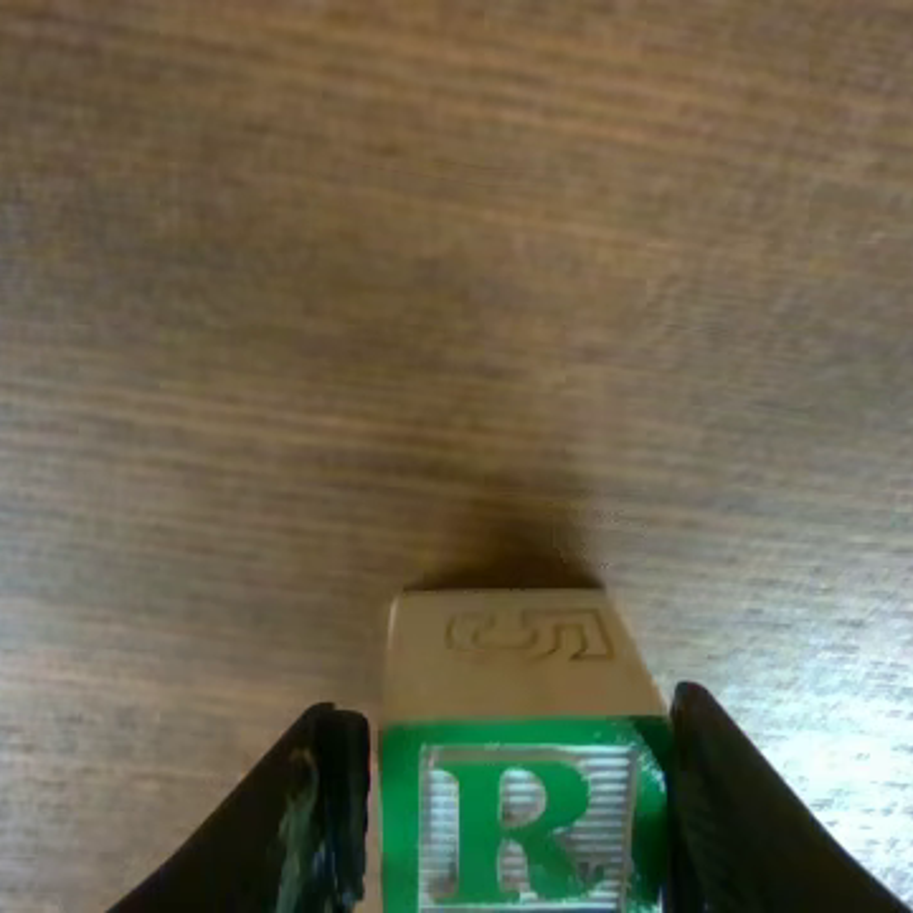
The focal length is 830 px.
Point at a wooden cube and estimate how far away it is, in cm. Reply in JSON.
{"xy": [526, 734], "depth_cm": 7.6}
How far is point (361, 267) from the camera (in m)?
0.103
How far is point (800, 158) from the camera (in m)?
0.102
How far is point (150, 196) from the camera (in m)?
0.100
